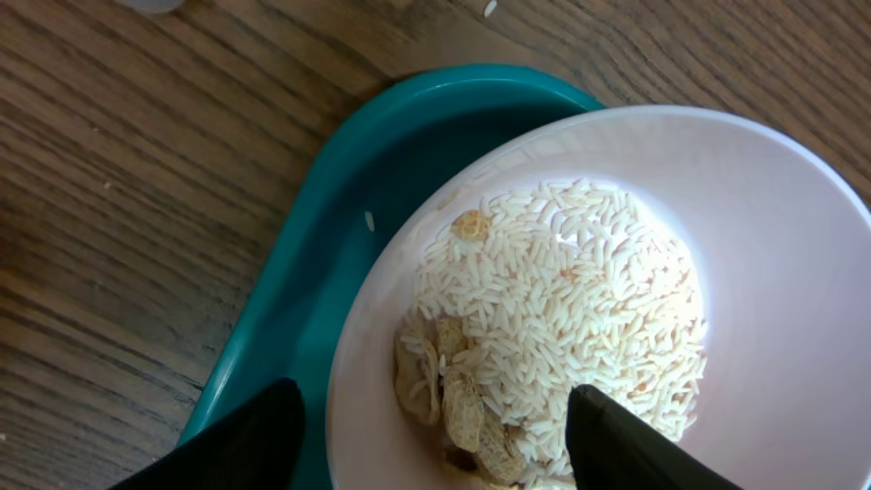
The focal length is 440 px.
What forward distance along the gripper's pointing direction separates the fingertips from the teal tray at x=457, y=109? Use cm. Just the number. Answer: 4.3
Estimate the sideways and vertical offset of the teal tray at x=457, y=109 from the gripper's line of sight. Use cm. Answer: right by 0.6 / up by 5.4
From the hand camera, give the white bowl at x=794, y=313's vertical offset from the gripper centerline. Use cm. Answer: up by 1.0
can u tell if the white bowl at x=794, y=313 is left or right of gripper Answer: right
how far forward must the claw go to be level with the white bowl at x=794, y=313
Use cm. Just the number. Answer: 1.8
